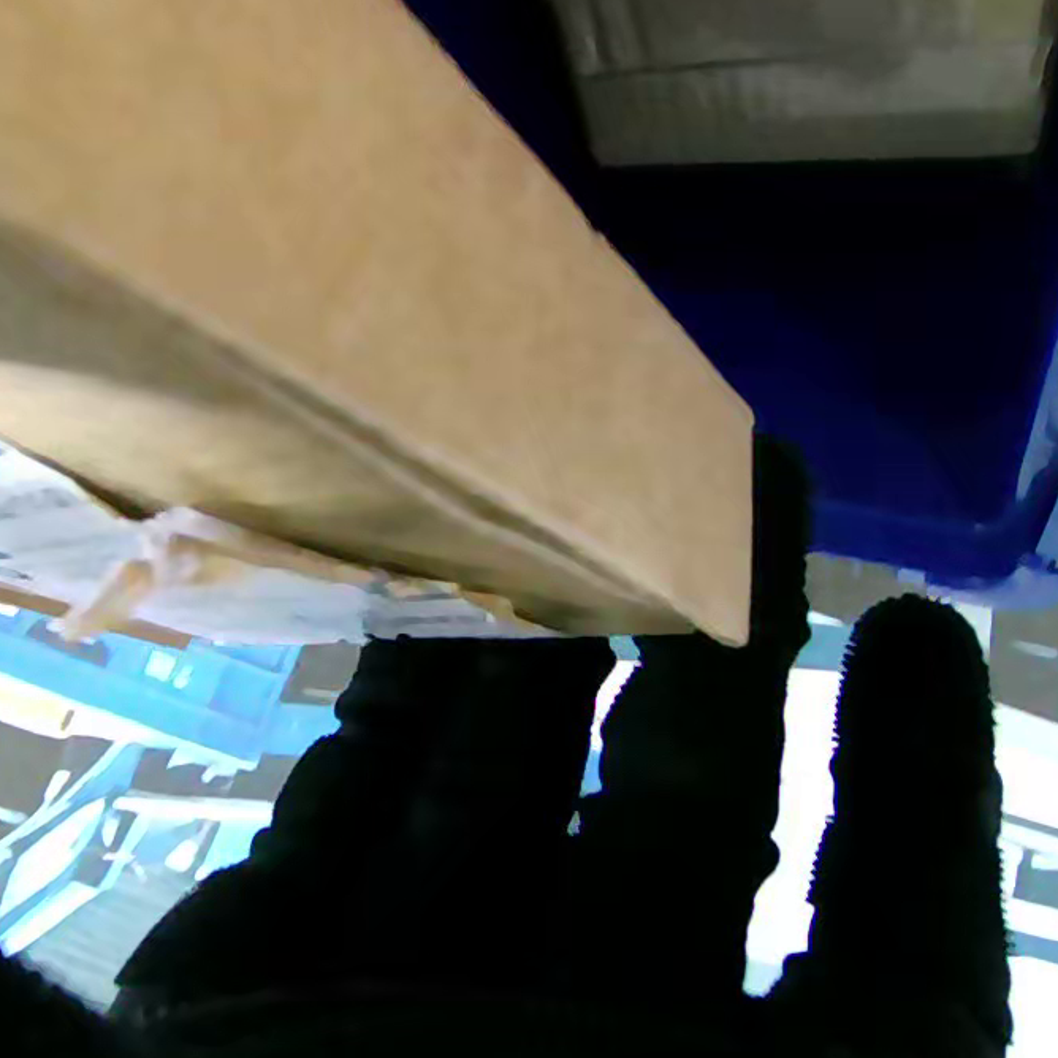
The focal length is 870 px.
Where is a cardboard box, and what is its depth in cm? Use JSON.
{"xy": [768, 49], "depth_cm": 23.3}
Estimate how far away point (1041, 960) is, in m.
0.320
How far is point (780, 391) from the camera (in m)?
0.297
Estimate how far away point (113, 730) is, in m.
0.322
